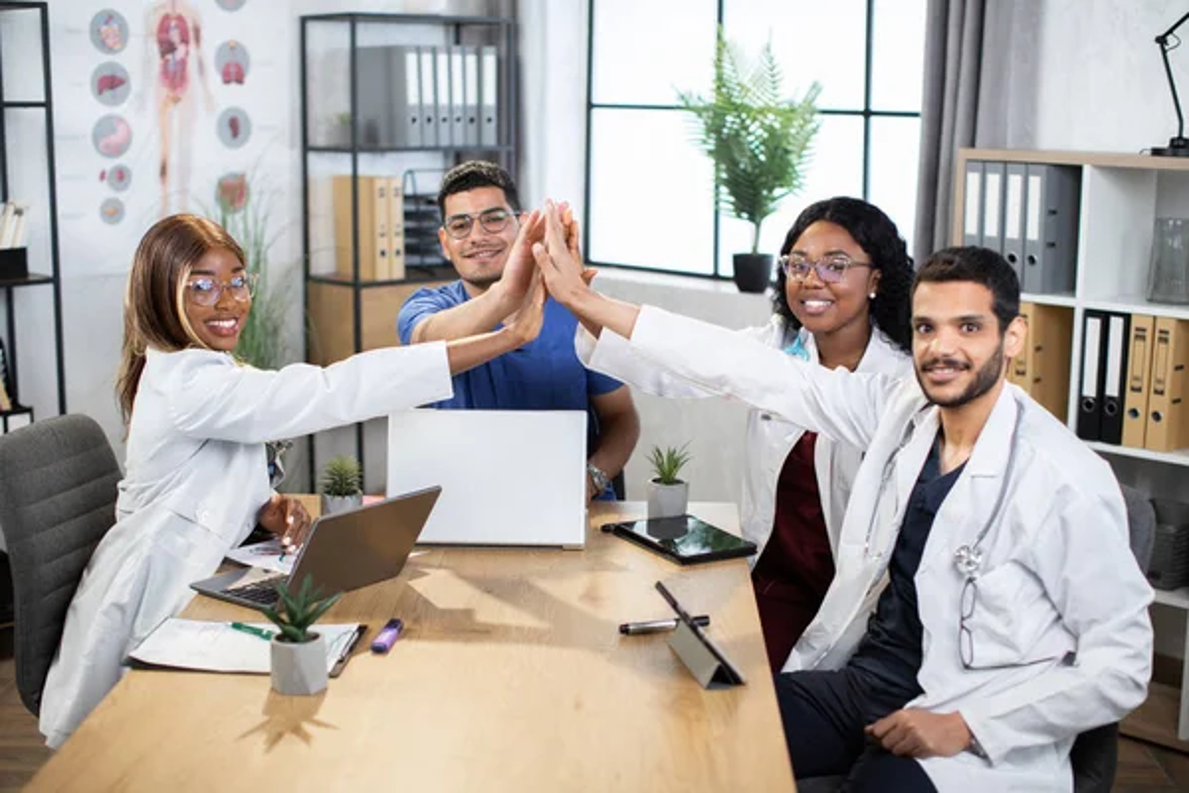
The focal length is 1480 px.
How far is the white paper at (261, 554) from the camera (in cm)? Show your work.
Opposite edges: (229, 552), (293, 567)
Actual size across the line of sight: about 12.0 cm
Apparent size = sqrt((293 - 229)^2 + (567 - 552)^2) = 66 px
Depth = focal length * actual size / apparent size = 1480 * 12.0 / 66 = 269.1 cm
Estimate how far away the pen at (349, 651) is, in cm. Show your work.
Opposite edges: (362, 624), (330, 677)
Actual size across the line of sight: about 9.2 cm
Apparent size = sqrt((362 - 330)^2 + (677 - 624)^2) = 62 px
Depth = focal length * actual size / apparent size = 1480 * 9.2 / 62 = 219.6 cm
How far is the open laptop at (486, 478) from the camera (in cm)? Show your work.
Opposite edges: (386, 478), (586, 478)
Actual size across the line of sight: about 36.4 cm
Apparent size = 586 - 386 = 200 px
Depth = focal length * actual size / apparent size = 1480 * 36.4 / 200 = 269.4 cm
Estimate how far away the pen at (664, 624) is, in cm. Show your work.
Opposite edges: (618, 630), (710, 620)
Actual size across the line of sight: about 14.5 cm
Apparent size = sqrt((710 - 618)^2 + (630 - 620)^2) = 93 px
Depth = focal length * actual size / apparent size = 1480 * 14.5 / 93 = 230.8 cm
